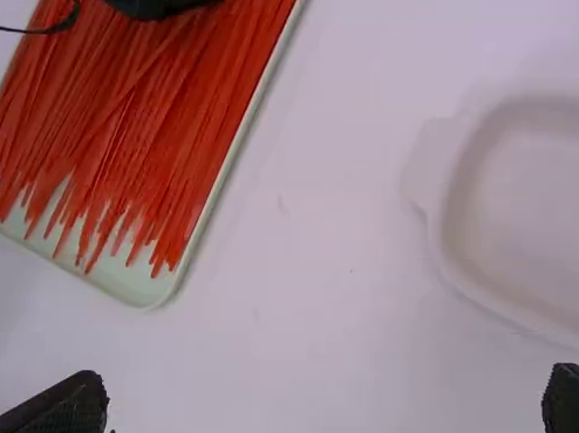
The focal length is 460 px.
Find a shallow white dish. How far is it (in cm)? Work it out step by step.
Pixel: (567, 221)
Edges: (548, 94), (548, 337)
Size in pixels = 337 - 94 = 243 px
Actual size ≈ 14.7 cm
Depth = focal length × actual size / size in pixels = 460 × 14.7 / 243 = 27.8 cm
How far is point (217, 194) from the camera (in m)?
0.363
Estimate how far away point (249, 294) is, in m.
0.348
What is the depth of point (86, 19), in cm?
42.2
